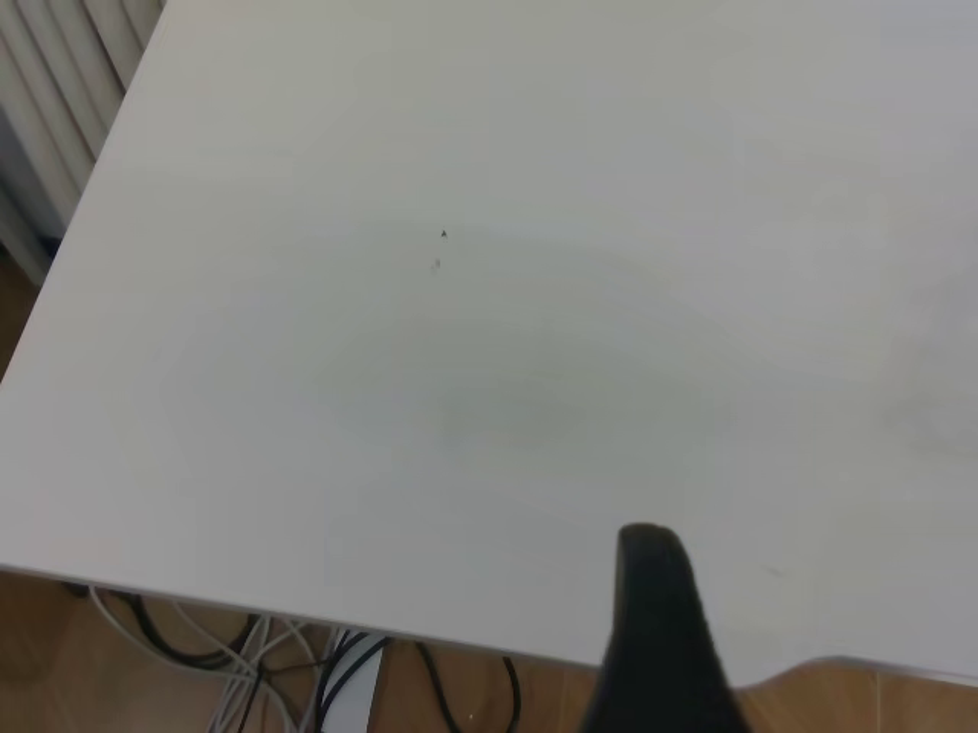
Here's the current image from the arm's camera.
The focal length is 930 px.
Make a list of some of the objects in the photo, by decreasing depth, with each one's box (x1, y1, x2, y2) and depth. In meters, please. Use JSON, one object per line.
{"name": "black cable", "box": [116, 593, 258, 670], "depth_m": 1.638}
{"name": "white radiator", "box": [0, 0, 165, 281], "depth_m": 0.934}

